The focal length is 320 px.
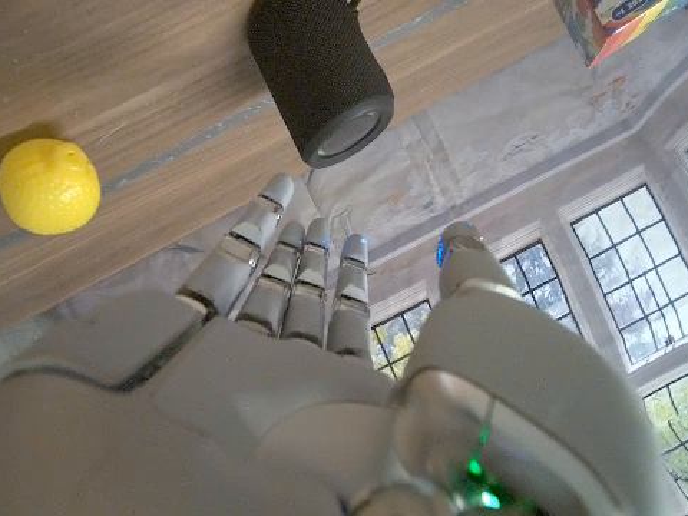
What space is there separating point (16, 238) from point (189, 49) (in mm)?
266

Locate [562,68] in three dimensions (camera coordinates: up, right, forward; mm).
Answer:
(338, 418, 656)

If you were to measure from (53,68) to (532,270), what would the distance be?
2.192 ft

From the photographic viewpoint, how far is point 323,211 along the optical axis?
582 millimetres

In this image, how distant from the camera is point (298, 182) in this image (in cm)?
58.6

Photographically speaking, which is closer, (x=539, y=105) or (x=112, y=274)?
(x=112, y=274)

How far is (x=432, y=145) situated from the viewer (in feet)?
1.997

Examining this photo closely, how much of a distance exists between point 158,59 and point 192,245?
0.379m

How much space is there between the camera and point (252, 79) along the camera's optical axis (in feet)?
0.934

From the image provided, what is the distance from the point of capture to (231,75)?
0.265 metres

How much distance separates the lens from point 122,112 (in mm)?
237

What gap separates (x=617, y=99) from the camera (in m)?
0.670

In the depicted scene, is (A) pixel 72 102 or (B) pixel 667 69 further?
(B) pixel 667 69

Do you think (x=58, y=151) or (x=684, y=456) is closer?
(x=58, y=151)

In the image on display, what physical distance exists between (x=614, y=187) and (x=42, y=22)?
0.796 meters

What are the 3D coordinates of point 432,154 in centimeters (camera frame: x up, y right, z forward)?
(17.7, 16.0, 60.7)

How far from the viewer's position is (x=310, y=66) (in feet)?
0.701
